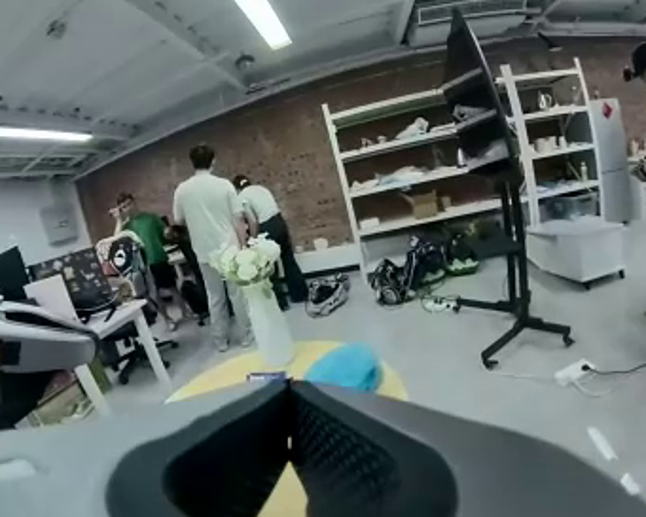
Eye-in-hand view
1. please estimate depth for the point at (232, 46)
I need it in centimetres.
248.2 centimetres
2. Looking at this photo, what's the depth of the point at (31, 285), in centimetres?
100.1 centimetres
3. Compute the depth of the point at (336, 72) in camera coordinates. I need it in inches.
125.5 inches
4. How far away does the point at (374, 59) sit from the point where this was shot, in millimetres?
3053 millimetres
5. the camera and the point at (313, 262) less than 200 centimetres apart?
nope
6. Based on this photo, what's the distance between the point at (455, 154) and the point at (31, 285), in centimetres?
389.1 centimetres
